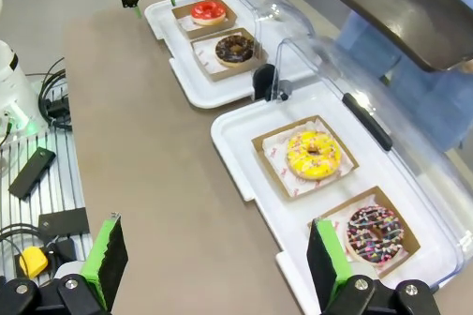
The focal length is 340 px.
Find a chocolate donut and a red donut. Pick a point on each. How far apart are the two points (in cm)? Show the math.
Chocolate donut: pixel (233, 49), depth ≈ 75.1 cm
Red donut: pixel (207, 13), depth ≈ 85.4 cm
Difference across the image ≈ 13.4 cm
Depth difference = 85.4 - 75.1 = 10.3 cm
Total distance = √(difference across the image² + depth difference²) = √(13.4² + 10.3²) = 16.9 cm
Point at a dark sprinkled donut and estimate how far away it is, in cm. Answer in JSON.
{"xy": [376, 232], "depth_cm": 43.9}
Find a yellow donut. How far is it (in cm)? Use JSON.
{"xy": [313, 152], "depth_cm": 55.1}
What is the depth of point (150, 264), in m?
0.492
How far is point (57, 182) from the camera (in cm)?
78.2
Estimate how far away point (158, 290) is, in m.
0.464
